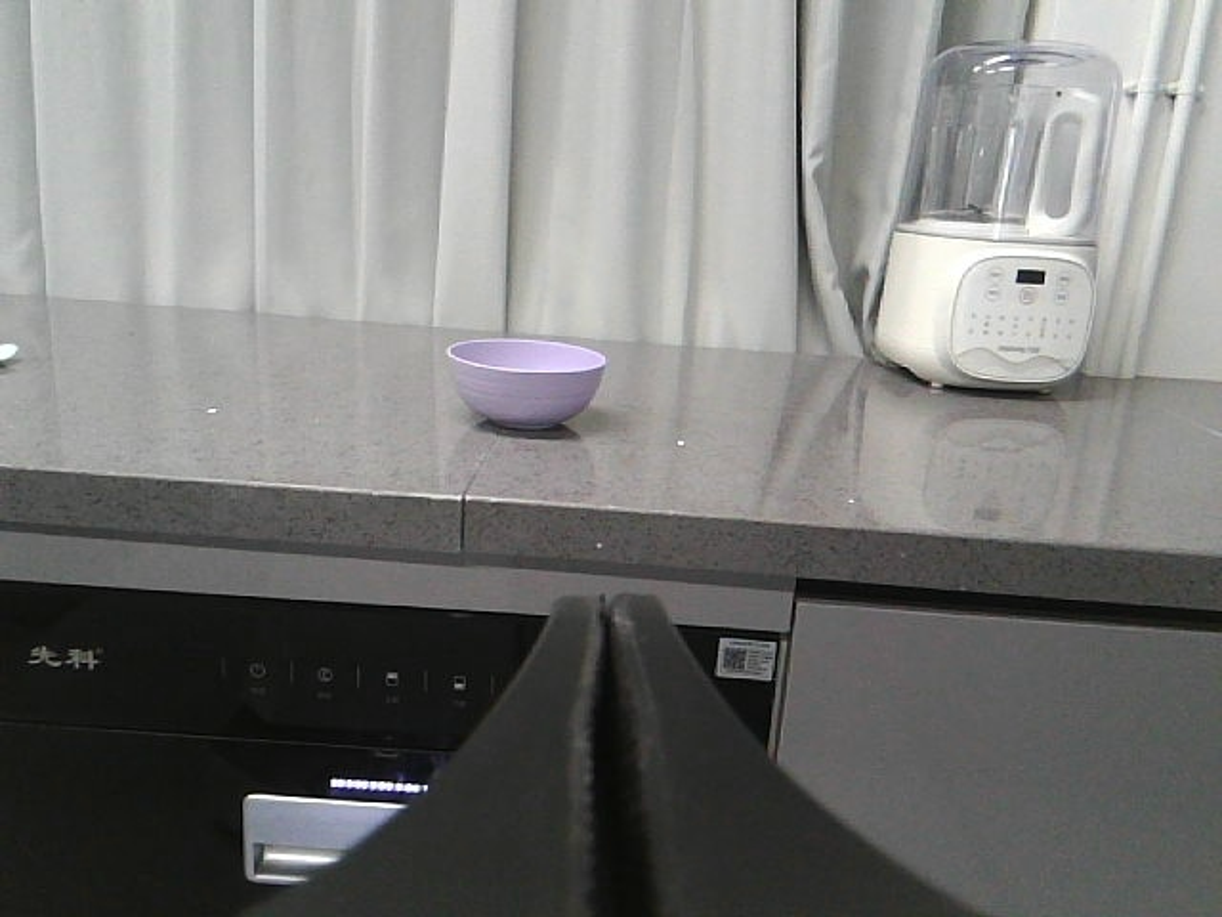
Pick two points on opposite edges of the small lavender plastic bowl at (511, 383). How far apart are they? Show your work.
Physical span ~ 11.5 cm
Edge pixels: (455, 383), (598, 383)
Span in the image = 598 - 455 = 143 px
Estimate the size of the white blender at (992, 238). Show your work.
Physical span ~ 36.6 cm
Edge pixels: (976, 387), (1015, 44)
Span in the image = sqrt((1015 - 976)**2 + (387 - 44)**2) = 345 px
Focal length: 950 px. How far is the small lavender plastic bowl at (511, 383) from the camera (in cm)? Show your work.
Distance = focal length * physical span / span in the image = 950 * 11.5 / 143 = 76.4 cm
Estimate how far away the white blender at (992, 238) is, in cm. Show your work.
Distance = focal length * physical span / span in the image = 950 * 36.6 / 345 = 100.8 cm
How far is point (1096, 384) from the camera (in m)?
1.161
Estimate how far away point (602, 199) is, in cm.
121.2
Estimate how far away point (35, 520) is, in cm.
63.7
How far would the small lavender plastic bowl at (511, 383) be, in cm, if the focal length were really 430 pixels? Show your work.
Distance = focal length * physical span / span in the image = 430 * 11.5 / 143 = 34.6 cm
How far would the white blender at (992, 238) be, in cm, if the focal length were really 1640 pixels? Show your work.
Distance = focal length * physical span / span in the image = 1640 * 36.6 / 345 = 174.0 cm
